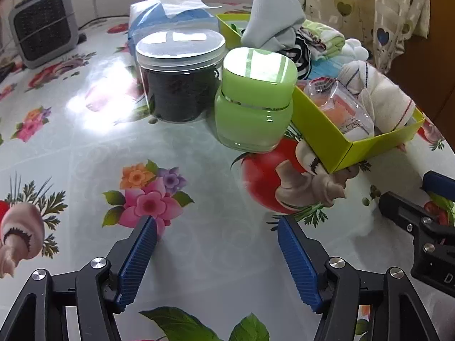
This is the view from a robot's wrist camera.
To centre the tray at (324,131), which direction would be counterproductive to pan, left or right?
1: right
2: left
-> 2
A person faces the camera. To push the green jar toward the cream roll, which way should they slide it, their left or right?
1: left
2: right
-> 1
If the left and right halves of the photo were swapped, would the cream roll end up in the left half?
1: yes
2: no
-> 1
Sliding the tray at (324,131) straight sideways out of the frame, which way is the shorter trip, right or left?
1: right
2: left
-> 1
